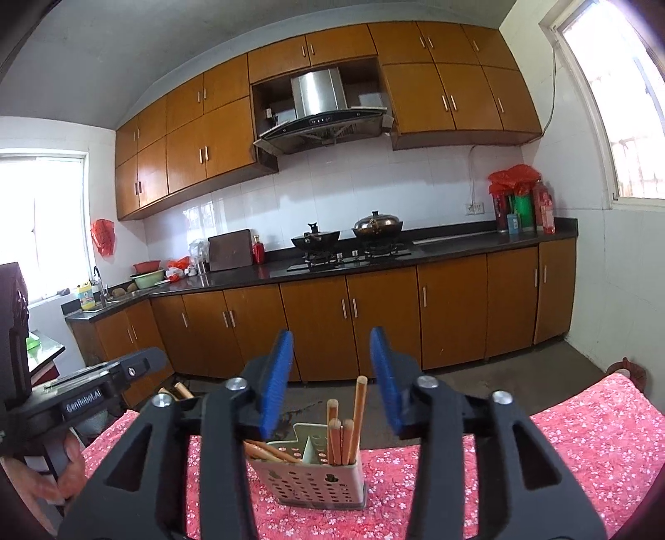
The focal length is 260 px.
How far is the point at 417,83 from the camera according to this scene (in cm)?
125.5

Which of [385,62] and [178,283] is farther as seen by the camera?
[178,283]

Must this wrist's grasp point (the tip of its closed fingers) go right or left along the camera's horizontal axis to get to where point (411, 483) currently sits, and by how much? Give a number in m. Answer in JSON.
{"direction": "right", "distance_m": 0.116}

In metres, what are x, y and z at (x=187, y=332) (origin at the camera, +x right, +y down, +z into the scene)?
(-1.046, 0.455, 1.609)

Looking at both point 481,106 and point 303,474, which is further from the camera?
point 481,106

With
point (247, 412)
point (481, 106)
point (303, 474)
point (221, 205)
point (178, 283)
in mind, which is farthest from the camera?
point (221, 205)

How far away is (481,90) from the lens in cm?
118.5

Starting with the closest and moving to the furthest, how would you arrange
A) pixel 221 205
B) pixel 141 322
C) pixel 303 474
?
pixel 303 474 < pixel 141 322 < pixel 221 205

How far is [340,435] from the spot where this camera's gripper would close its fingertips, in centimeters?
7.9

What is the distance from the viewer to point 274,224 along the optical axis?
1958 mm

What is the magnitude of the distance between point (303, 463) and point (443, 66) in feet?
6.586

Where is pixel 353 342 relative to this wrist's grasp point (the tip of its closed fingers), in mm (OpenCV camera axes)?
(123, 379, 1300)

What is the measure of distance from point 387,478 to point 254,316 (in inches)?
51.73

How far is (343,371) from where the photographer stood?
58.37 inches

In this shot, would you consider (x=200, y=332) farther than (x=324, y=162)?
No

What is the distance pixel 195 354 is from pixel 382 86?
2.342 metres

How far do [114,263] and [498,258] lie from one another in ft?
9.804

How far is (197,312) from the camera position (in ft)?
5.096

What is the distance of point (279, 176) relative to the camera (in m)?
1.883

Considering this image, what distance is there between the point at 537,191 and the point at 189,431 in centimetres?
199.0

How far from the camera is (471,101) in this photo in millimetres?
1222

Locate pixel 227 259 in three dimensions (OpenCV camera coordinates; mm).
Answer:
(-858, -84, 1985)

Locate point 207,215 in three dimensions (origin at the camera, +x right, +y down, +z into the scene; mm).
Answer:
(-1102, -483, 2048)

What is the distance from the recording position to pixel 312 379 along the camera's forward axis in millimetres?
1528

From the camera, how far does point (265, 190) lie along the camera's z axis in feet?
6.301

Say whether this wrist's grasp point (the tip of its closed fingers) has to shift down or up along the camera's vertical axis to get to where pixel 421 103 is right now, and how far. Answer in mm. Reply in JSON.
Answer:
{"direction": "up", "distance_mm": 1076}

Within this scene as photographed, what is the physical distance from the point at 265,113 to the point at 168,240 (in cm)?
152.0
